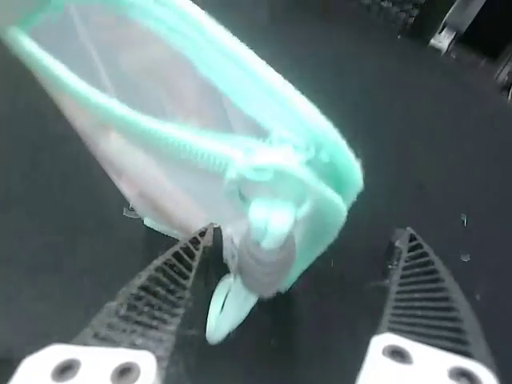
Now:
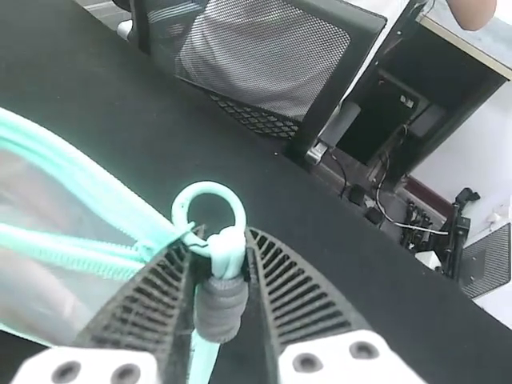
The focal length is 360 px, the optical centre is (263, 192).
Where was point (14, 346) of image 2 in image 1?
[163, 246]
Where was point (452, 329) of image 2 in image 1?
out of view
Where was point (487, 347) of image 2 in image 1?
out of view
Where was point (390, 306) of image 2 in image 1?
out of view
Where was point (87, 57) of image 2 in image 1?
out of view
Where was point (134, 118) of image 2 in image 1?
[235, 24]
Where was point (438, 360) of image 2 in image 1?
out of view
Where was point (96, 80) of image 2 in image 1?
out of view
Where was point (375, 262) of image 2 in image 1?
out of view
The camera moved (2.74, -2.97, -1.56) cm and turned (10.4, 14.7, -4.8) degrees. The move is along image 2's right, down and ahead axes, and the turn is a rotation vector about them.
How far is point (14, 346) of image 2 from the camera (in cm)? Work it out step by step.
Match in image 1: (163, 246)
Lens distortion: small
With the camera's turn undone = (163, 246) rotated by (-10.4, -14.7, 4.8) degrees = (37, 312)
Parallax in y = 312 - 346 = -34 px
Pixels from centre = 312 - 192 = 120 px
Depth = (focal length · move down - pixels from centre · move ahead) / parallax = (360 · (-2.97) - 120 · (-1.56)) / (-34) = (-1069.2 - (-187.2)) / (-34) = -882 / (-34) = 25.9 cm
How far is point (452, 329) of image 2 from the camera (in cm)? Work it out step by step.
Match in image 1: out of view, so can't triangulate
Depth by eye ≈ 39.9 cm
